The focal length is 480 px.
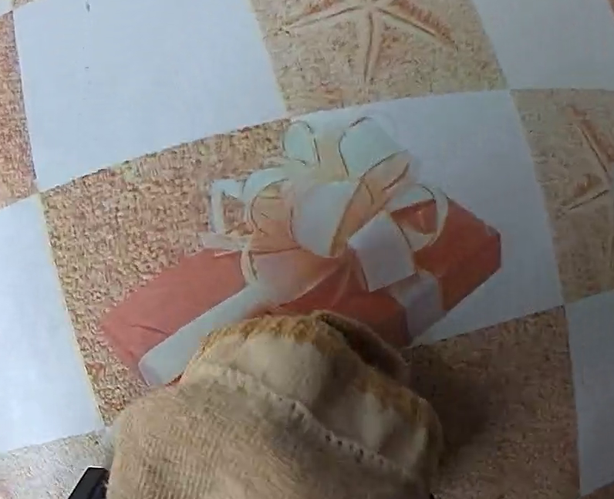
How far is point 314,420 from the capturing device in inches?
2.80

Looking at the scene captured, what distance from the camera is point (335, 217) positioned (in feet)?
0.381

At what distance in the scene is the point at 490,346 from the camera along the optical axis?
11.9cm

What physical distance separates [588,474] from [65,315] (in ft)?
0.533

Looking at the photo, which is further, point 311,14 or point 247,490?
point 311,14

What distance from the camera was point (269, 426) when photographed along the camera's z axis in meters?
0.069

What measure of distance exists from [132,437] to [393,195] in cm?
8.3

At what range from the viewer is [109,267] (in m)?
0.109

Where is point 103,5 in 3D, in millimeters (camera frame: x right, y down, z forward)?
(-53, -73, 113)

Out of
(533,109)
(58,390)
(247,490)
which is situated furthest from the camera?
(533,109)

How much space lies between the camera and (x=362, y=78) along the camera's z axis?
0.120 meters

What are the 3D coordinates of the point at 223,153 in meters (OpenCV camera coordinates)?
(-0.020, -0.024, 0.114)

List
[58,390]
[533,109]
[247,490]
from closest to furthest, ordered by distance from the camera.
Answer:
[247,490]
[58,390]
[533,109]

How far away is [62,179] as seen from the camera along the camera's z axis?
10.9 centimetres

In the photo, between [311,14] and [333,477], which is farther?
[311,14]

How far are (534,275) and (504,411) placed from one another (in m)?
0.038

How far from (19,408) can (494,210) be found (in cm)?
13.7

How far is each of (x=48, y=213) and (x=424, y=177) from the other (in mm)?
96

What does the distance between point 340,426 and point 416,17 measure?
0.112m

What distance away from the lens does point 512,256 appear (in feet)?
0.399

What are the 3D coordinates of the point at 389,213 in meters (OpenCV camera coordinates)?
(0.021, -0.009, 0.118)

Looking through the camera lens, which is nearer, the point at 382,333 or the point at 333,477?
the point at 333,477

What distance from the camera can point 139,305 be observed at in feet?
0.357
